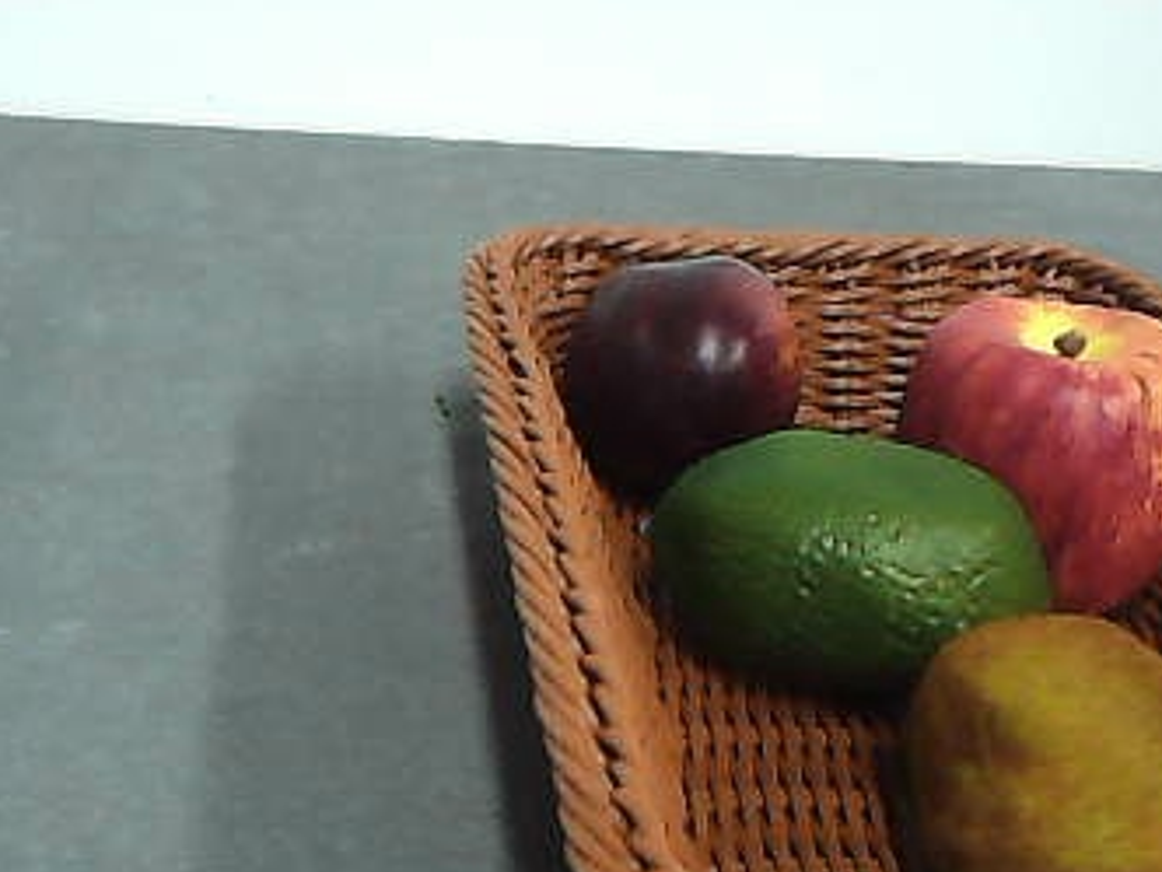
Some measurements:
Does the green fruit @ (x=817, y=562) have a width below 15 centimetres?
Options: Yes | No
Yes
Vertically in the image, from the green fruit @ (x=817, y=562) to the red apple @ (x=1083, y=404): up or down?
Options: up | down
up
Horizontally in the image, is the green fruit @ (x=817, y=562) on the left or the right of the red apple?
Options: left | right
left
